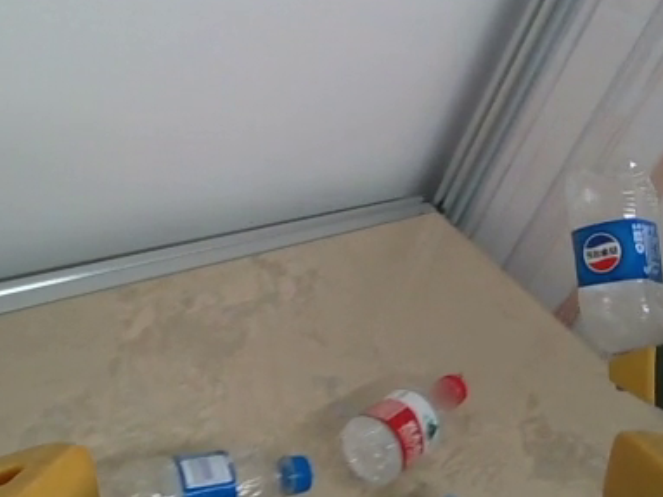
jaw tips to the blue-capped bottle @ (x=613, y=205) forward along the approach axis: 35.2 centimetres
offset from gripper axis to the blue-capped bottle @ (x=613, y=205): 18.5 centimetres to the right, then 12.3 centimetres down
